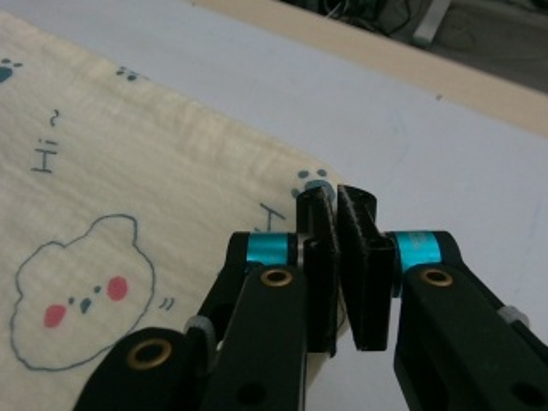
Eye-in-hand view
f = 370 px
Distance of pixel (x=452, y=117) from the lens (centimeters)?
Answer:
Estimated at 21.5 cm.
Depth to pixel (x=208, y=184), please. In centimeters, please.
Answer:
About 13.7 cm from the camera.
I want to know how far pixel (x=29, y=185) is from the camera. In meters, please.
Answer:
Roughly 0.157 m.
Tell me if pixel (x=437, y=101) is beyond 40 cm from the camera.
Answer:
no
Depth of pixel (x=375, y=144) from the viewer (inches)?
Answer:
The camera is 8.0 in from pixel (x=375, y=144).
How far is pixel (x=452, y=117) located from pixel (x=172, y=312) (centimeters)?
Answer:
Looks like 18.9 cm.
